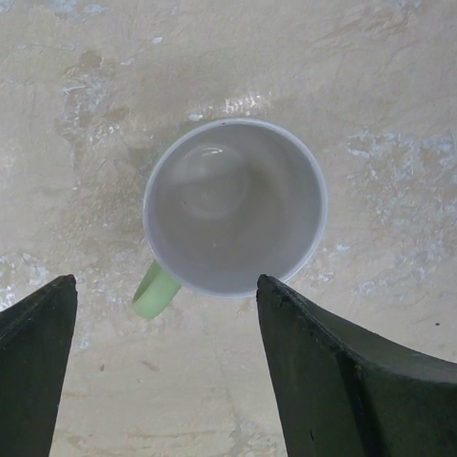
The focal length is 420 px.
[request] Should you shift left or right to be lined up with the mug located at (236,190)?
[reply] right
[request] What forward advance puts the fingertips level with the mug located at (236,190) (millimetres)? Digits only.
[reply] 127
